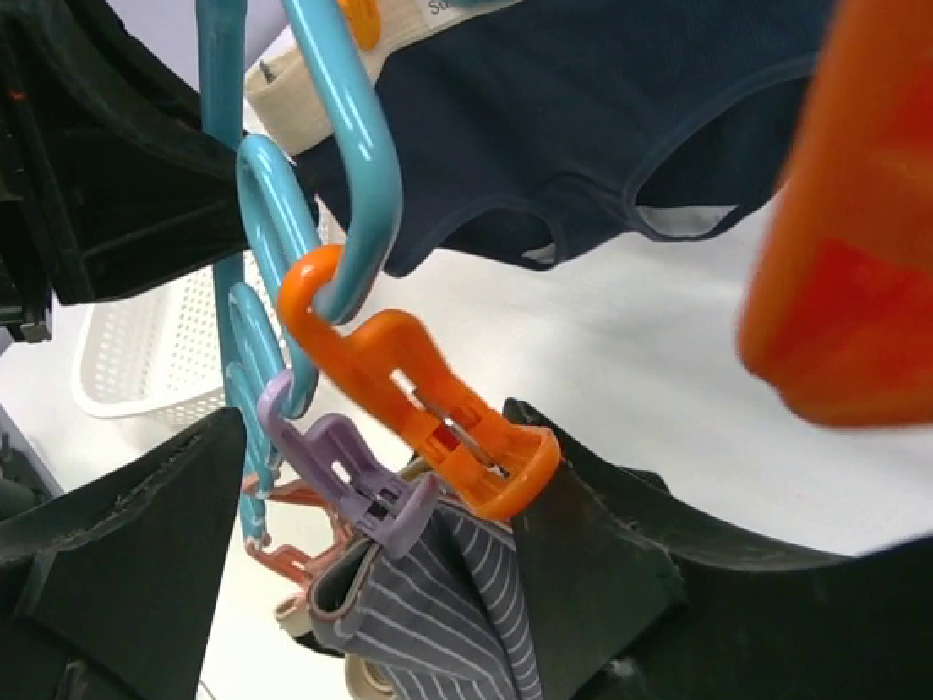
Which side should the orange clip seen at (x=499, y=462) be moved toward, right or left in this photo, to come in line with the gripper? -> left
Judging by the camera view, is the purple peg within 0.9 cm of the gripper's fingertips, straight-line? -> no
